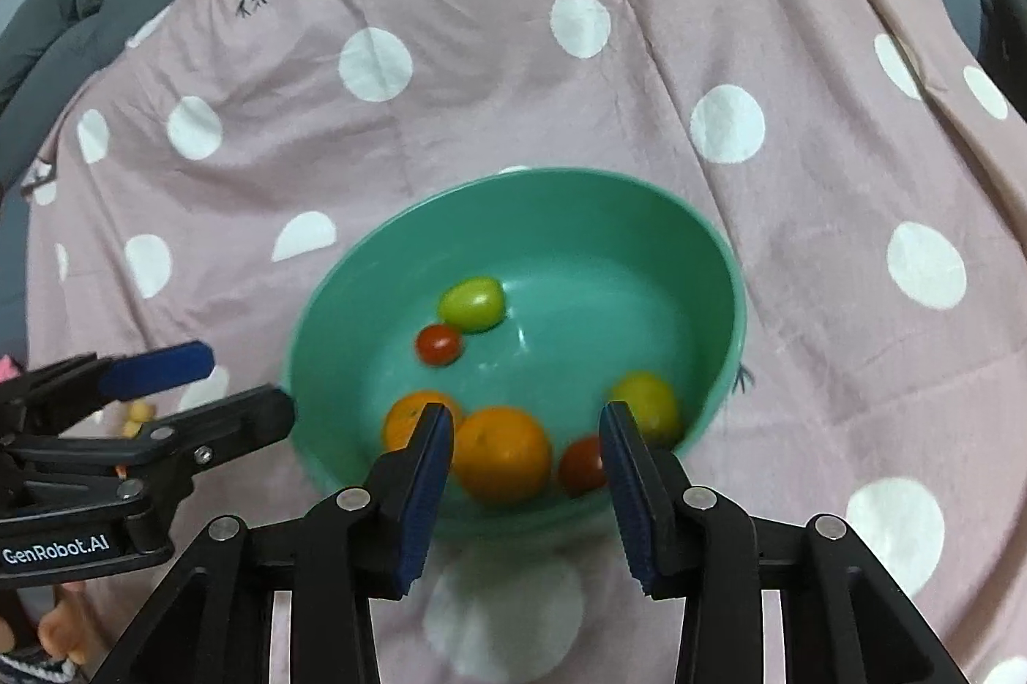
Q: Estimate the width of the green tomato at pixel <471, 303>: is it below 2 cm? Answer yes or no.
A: no
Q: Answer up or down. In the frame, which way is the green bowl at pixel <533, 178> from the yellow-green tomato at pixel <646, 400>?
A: up
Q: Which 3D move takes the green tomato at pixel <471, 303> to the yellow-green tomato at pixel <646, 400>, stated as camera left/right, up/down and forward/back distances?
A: right 8.6 cm, down 4.1 cm, back 8.0 cm
